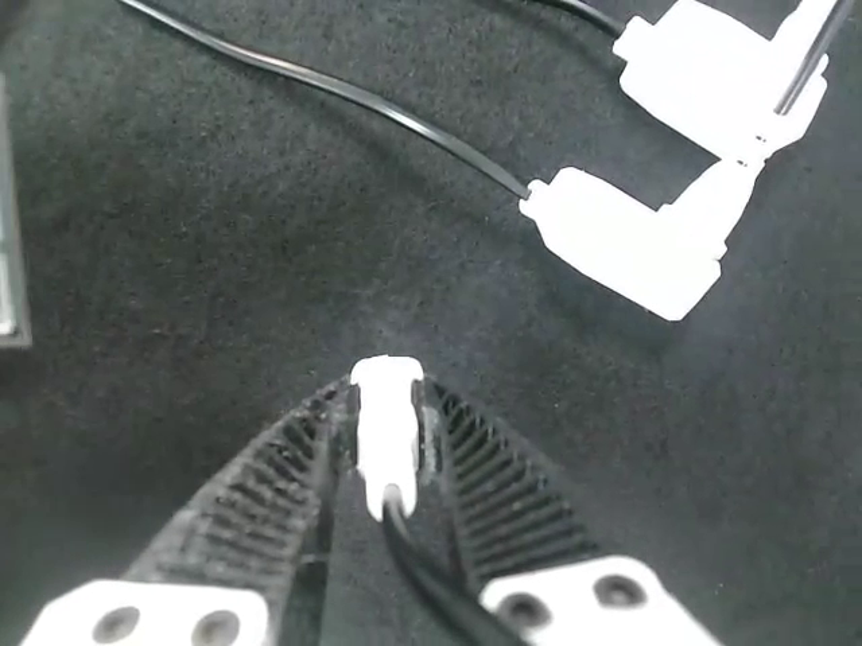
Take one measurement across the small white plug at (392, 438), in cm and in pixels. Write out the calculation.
Real span ≈ 1.3 cm
Opposite edges: (356, 438), (419, 438)
Span in the image = 419 - 356 = 63 px
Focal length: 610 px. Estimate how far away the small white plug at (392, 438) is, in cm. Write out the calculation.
Depth = focal length · real span / span in the image = 610 · 1.3 / 63 = 12.6 cm
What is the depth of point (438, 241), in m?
0.190
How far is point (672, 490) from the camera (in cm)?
20.2
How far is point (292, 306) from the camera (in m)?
0.189
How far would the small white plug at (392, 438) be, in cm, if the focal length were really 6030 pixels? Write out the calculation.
Depth = focal length · real span / span in the image = 6030 · 1.3 / 63 = 124.4 cm
